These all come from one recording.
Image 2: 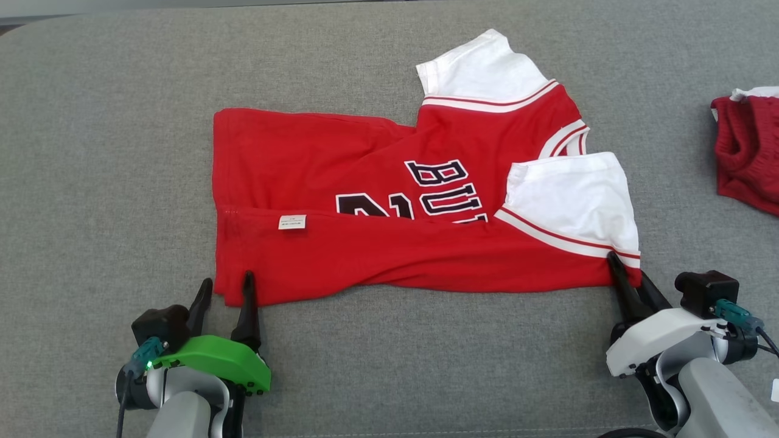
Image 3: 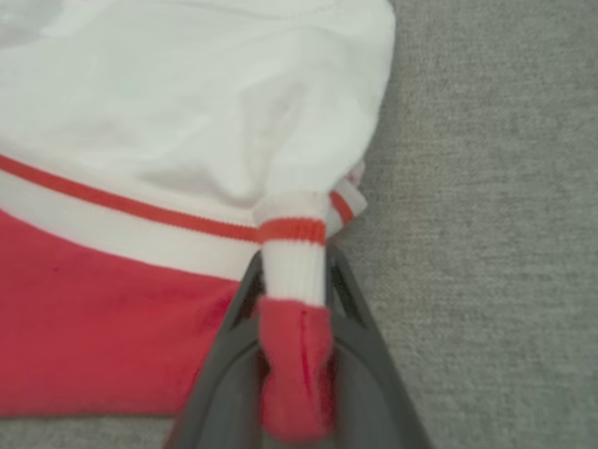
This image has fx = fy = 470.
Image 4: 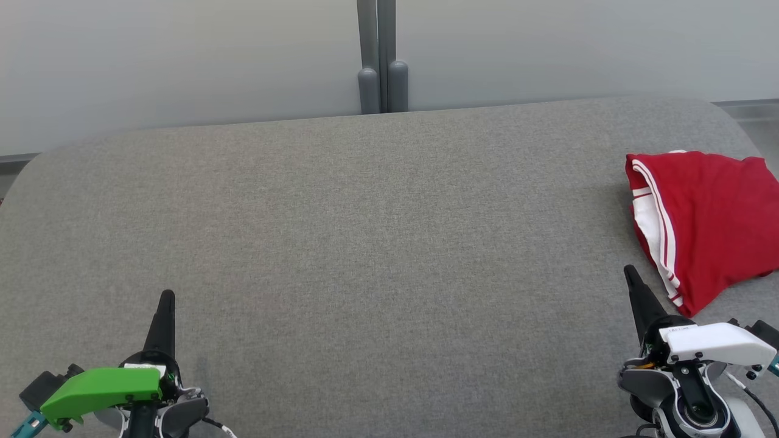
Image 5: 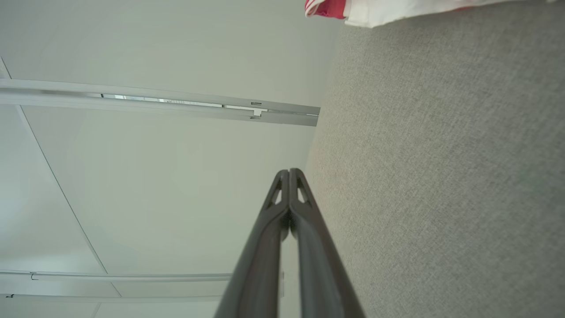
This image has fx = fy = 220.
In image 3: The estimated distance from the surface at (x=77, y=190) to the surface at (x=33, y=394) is 4.7 cm.
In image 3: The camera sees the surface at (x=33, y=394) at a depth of 9.8 cm.
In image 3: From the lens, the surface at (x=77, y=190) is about 11.2 cm away.
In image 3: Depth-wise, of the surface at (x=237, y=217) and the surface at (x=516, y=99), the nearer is the surface at (x=237, y=217).
